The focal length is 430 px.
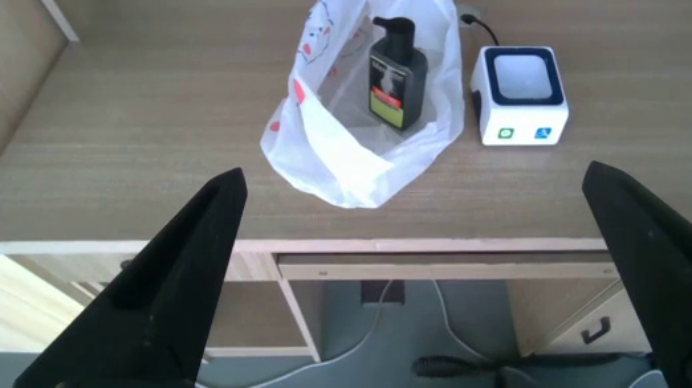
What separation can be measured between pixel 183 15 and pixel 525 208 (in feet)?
1.798

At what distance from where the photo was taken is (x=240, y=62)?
0.593 metres

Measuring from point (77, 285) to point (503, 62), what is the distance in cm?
67.1

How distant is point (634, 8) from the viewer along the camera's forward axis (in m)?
0.643

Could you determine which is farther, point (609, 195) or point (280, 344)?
point (280, 344)

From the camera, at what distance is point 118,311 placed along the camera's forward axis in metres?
0.081

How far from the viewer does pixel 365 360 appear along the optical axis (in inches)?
39.56

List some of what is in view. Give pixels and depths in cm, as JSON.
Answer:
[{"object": "bag", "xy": [366, 98], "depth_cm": 54.4}]

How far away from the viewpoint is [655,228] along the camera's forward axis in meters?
0.092

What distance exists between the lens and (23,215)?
47.2cm

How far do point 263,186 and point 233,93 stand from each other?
153 millimetres

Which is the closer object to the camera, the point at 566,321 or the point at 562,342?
the point at 566,321

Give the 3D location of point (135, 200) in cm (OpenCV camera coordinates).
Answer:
(-22.0, 0.8, 47.4)

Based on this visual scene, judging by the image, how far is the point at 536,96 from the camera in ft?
1.541

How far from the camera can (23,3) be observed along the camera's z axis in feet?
1.835

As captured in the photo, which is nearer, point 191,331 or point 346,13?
point 191,331

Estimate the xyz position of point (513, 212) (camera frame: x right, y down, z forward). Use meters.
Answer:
(0.176, 0.020, 0.449)

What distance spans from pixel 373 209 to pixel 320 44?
17.6 centimetres
